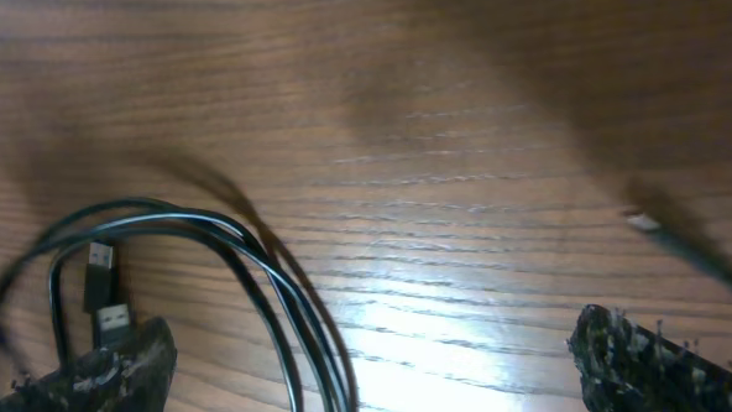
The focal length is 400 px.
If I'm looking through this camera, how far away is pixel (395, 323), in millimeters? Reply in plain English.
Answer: In camera coordinates, pixel (395, 323) has a depth of 167 millimeters.
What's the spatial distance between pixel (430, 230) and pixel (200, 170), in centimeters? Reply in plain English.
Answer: The vector from pixel (430, 230) to pixel (200, 170) has a length of 10.6 centimeters.
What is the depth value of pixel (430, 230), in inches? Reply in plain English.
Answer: Relative to the camera, pixel (430, 230) sits at a depth of 6.1 inches.
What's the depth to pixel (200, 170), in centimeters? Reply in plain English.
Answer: In camera coordinates, pixel (200, 170) has a depth of 18.1 centimeters.
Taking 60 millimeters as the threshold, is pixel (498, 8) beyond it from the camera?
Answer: yep
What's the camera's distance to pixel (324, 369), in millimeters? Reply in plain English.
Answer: Pixel (324, 369) lies at roughly 181 millimeters from the camera.
